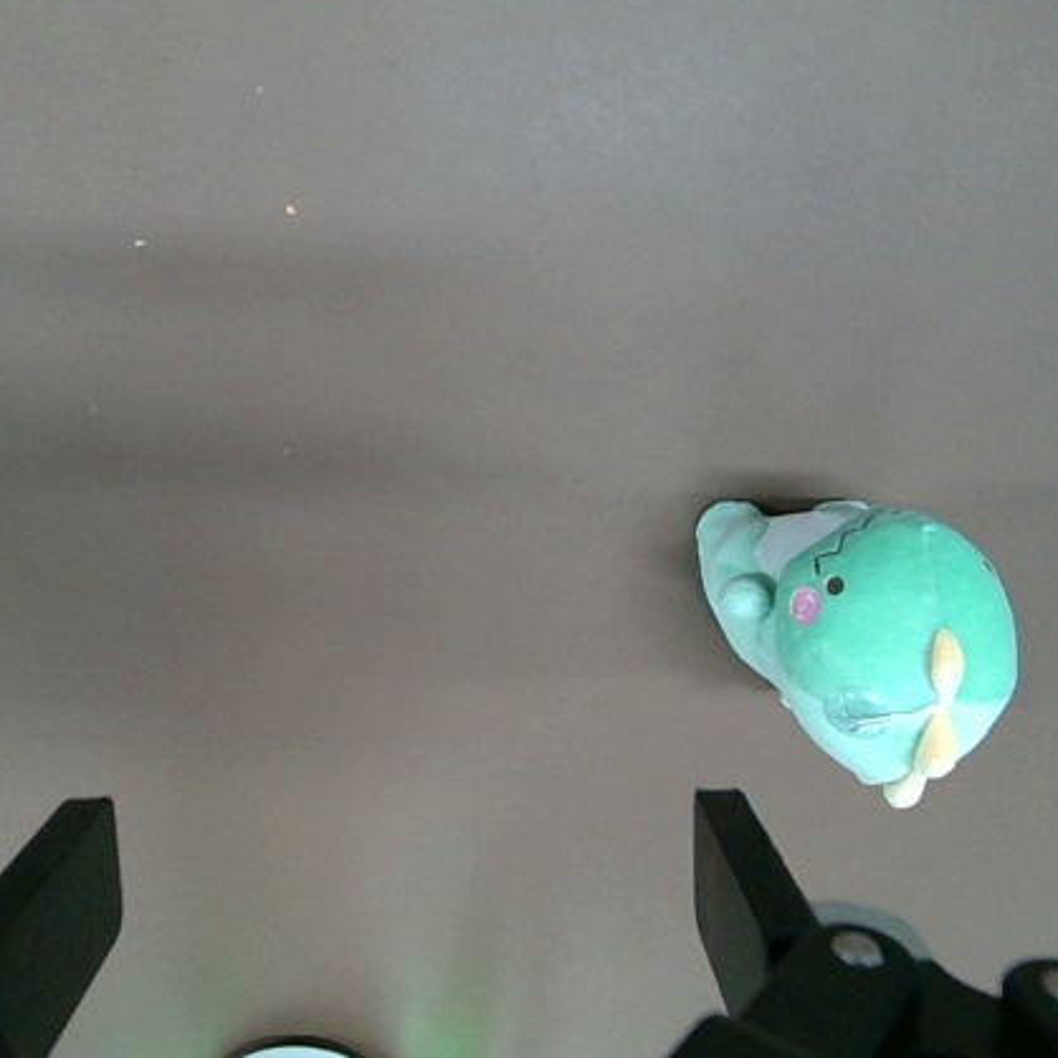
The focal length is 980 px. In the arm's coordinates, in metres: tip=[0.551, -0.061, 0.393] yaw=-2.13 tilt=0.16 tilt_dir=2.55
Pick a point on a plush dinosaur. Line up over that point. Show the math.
Plush dinosaur: at (871, 641)
Spot straight below the gripper: (448, 368)
Error right in the image: about 0.181 m
Error up in the image: about -0.088 m
Image right, in the arm's axes = (cos(yaw), sin(yaw)) = (cos(-2.13), sin(-2.13)) = (-0.531, -0.848)
Image up, in the arm's axes = (-sin(yaw), cos(yaw)) = (0.848, -0.531)
Move = error right * image right + error up * image up = 0.181 * (-0.531, -0.848) + (-0.088) * (0.848, -0.531) = (-0.171, -0.107) m
Target = tip + move = (0.551, -0.061) + (-0.171, -0.107) = (0.380, -0.168) m
Length of the move = sqrt((-0.171)^2 + (-0.107)^2) = 0.202 m
Lined up to begin with (within 0.02 m)? 0.202 >= 0.02, so no
